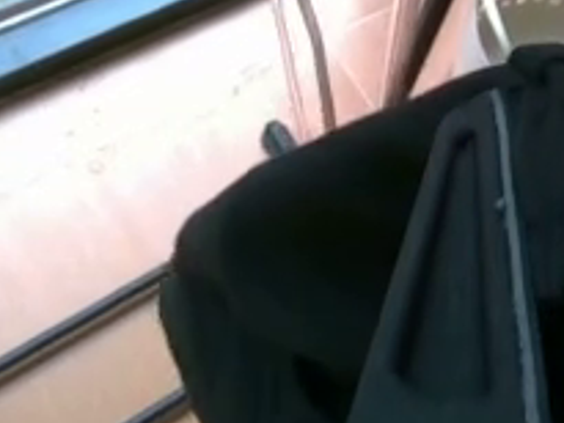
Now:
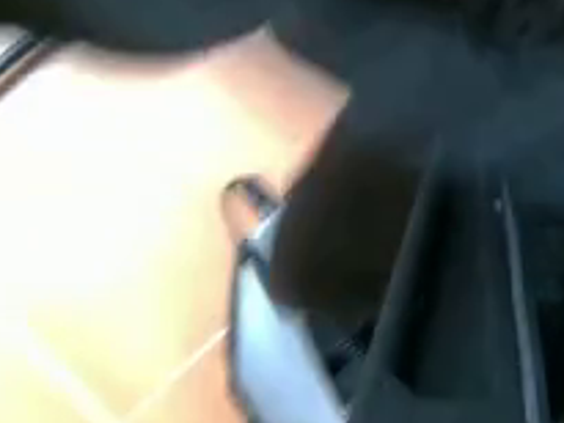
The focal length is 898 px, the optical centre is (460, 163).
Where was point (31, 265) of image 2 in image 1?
out of view
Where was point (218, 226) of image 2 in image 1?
out of view
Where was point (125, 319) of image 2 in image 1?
out of view
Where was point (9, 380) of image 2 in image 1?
out of view
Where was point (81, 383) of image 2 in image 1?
out of view
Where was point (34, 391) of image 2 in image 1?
out of view
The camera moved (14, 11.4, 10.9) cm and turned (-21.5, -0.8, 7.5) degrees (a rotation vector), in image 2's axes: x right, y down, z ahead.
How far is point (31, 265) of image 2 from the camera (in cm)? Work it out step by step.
Same point in image 1: out of view, so can't triangulate
Depth by eye: about 115.4 cm
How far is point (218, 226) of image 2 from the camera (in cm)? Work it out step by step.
Same point in image 1: out of view, so can't triangulate
Depth by eye: about 120.2 cm
